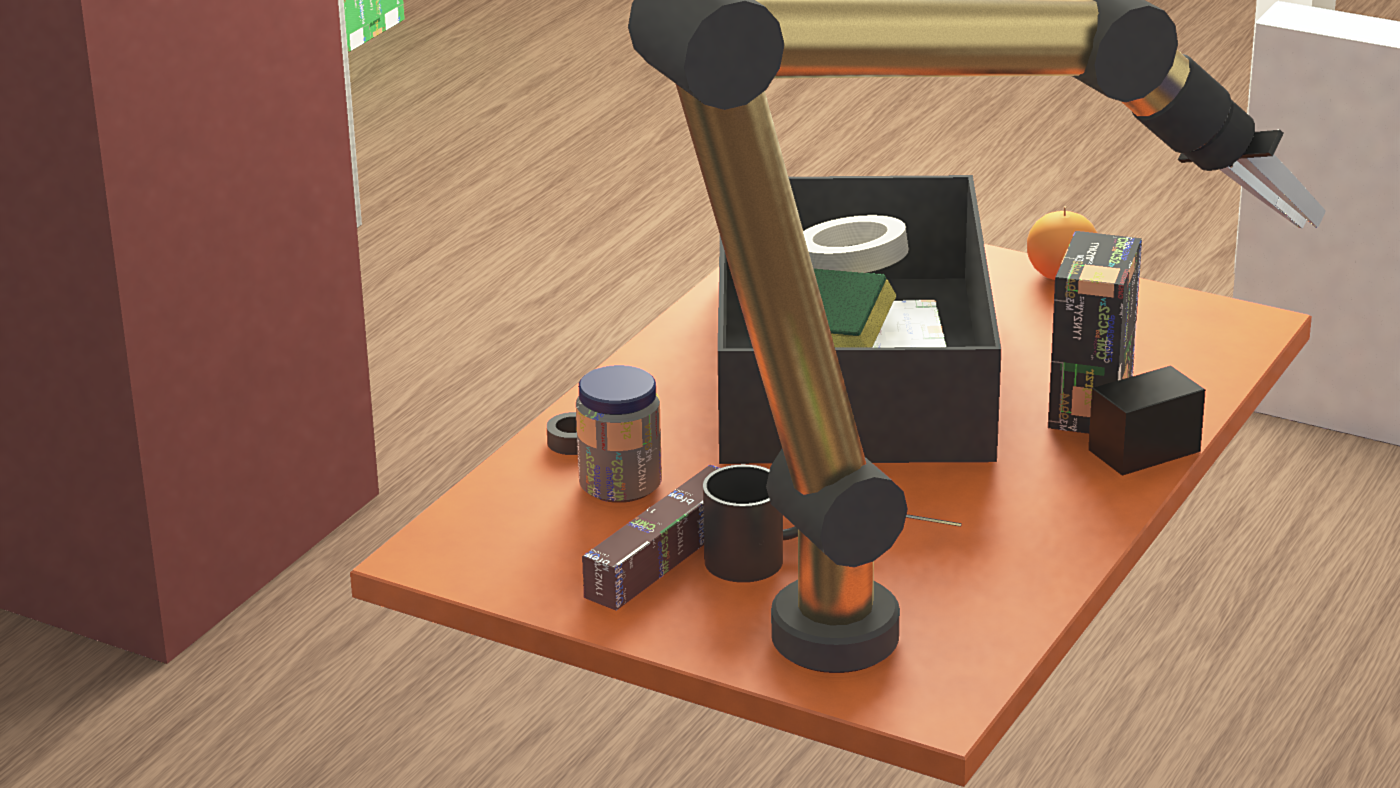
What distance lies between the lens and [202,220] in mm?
3788

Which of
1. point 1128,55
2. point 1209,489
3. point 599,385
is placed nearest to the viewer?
point 1128,55

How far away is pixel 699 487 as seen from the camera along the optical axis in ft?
8.292

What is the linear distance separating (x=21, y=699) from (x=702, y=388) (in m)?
1.510

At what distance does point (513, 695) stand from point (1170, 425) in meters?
1.484

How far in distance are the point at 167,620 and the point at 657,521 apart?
1.621 metres

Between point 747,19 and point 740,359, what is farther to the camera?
point 740,359

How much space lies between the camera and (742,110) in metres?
2.074

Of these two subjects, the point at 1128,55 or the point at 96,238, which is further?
the point at 96,238

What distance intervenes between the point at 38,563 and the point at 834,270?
1661 mm

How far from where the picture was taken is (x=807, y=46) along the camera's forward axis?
2.090 metres

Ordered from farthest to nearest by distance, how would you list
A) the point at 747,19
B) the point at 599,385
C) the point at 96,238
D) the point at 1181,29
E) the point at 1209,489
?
the point at 1181,29 > the point at 1209,489 > the point at 96,238 > the point at 599,385 > the point at 747,19

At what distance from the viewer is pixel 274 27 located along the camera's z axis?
383.3cm

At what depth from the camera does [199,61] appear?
3.705 m

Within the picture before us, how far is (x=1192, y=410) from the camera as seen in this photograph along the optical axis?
262.5 centimetres

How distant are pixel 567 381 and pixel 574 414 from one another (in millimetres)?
1958

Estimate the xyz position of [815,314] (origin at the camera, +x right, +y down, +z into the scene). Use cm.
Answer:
(9.0, -6.2, 219.4)

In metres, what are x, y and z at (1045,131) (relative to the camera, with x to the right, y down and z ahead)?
(0.673, -0.511, 5.506)

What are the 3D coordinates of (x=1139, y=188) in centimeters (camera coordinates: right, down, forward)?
(81.9, -38.3, 527.1)

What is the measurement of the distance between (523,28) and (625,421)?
3580 millimetres

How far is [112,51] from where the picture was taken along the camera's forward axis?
11.628 ft

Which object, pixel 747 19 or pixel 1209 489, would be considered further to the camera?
pixel 1209 489

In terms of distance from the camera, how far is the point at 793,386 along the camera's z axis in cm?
221.9
